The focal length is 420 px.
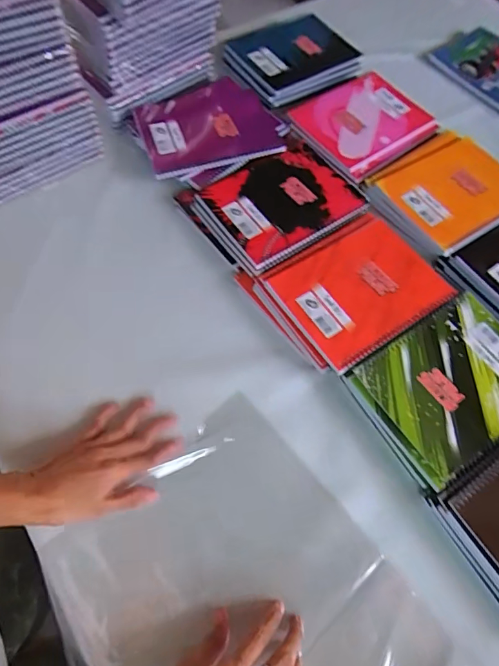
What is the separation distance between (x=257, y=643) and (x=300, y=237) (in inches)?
17.84

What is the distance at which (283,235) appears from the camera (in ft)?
1.871

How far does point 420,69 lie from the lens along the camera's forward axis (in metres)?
0.809

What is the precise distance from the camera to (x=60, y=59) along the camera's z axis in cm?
52.8

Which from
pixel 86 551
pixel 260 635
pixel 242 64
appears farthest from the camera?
pixel 242 64

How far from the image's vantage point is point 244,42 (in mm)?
788

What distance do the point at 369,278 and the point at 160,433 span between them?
1.062 feet

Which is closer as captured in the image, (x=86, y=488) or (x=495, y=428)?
(x=86, y=488)

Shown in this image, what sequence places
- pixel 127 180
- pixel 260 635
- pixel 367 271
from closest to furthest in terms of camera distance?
1. pixel 260 635
2. pixel 367 271
3. pixel 127 180

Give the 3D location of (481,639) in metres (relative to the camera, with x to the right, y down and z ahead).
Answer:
(0.224, 0.295, 0.407)

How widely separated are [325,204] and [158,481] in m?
0.425

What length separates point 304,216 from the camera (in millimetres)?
590

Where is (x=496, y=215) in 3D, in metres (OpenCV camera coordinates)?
(0.360, -0.171, 0.615)

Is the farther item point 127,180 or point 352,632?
point 127,180

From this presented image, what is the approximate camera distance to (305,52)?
0.811 meters

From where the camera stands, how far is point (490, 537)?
1.383 ft

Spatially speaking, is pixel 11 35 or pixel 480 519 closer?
pixel 480 519

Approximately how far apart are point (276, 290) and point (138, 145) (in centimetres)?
33.2

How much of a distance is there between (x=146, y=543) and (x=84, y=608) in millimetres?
77

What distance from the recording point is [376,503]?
1.509 ft

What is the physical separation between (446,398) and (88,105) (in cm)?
59.9

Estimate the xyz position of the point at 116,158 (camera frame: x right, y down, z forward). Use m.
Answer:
(-0.207, -0.272, 0.658)

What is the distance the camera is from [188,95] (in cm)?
69.7
